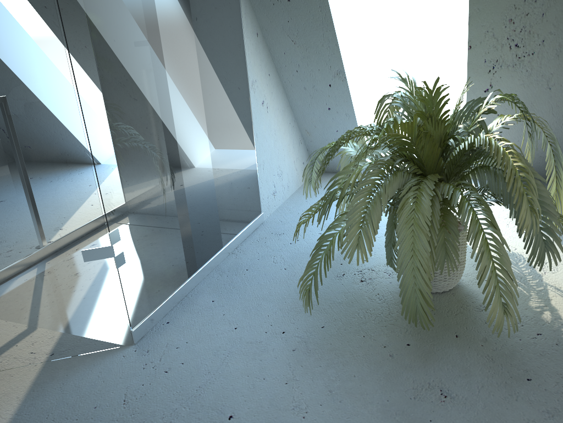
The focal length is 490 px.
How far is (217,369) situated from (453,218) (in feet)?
3.27

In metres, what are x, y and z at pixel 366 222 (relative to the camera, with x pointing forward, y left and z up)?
(1.67, -0.29, -0.04)

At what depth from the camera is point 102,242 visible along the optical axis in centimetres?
170

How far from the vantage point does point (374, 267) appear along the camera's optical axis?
2284 mm

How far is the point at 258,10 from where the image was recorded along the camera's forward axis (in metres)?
2.61

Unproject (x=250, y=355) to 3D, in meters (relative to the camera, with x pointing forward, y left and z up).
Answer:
(1.75, 0.11, -0.52)

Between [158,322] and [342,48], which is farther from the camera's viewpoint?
[342,48]

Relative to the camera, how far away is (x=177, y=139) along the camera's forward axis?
80.6 inches

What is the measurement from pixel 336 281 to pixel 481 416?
2.95ft

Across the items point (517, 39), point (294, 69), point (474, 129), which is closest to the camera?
point (474, 129)

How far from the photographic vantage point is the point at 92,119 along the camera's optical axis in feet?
5.22

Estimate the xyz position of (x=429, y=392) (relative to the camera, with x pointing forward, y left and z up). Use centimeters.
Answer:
(151, -46, -56)

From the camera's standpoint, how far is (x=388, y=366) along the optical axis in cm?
164

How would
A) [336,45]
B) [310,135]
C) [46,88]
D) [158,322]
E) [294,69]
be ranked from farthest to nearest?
1. [310,135]
2. [294,69]
3. [336,45]
4. [158,322]
5. [46,88]

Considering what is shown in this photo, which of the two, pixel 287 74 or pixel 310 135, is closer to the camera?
pixel 287 74

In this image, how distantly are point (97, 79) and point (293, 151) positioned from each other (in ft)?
6.04

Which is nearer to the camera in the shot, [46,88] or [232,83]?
[46,88]

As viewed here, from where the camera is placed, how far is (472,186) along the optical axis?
5.57 feet

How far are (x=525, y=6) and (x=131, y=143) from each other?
6.05 feet

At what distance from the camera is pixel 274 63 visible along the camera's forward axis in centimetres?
291

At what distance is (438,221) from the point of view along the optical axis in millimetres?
1666

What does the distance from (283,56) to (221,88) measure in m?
0.65

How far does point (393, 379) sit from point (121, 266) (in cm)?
102
